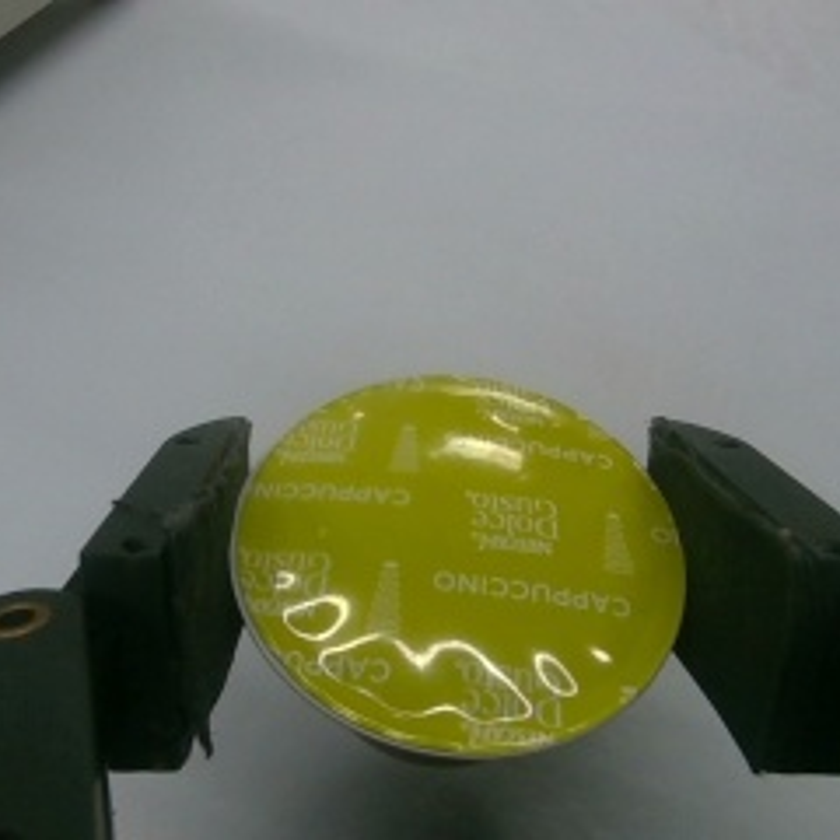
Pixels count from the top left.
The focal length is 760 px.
The distance between the lens and the foil near (x=460, y=558) is 8.5 cm.
The real width of the foil near (x=460, y=558) is roughly 5.1 cm.
